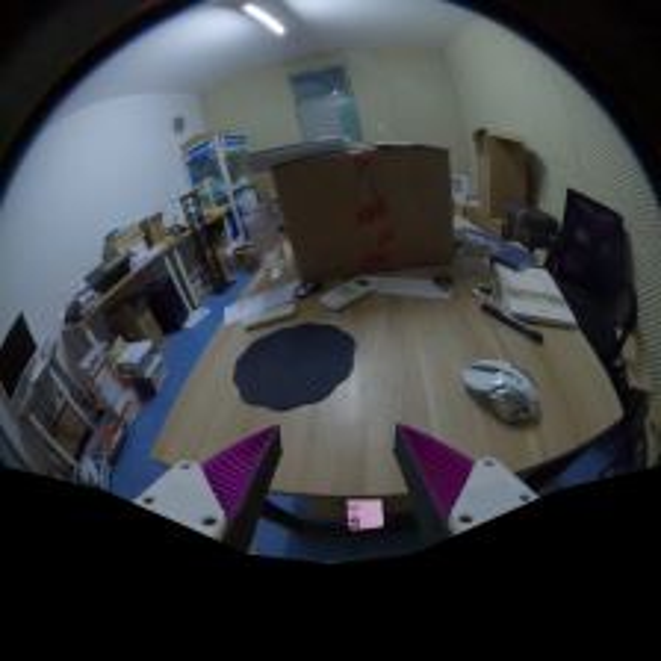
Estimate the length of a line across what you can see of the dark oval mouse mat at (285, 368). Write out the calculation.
Physical size ≈ 21.0 cm
Opposite edges: (234, 382), (351, 352)
Size in pixels = √((351 - 234)² + (382 - 352)²) = 121 px
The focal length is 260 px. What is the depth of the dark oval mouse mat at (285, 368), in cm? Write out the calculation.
Depth = focal length · physical size / size in pixels = 260 · 21.0 / 121 = 45.1 cm
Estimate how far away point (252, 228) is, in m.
0.664
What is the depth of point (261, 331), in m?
0.533
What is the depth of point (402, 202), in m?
0.525
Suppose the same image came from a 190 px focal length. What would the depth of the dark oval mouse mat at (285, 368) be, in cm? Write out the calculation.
Depth = focal length · physical size / size in pixels = 190 · 21.0 / 121 = 33.0 cm
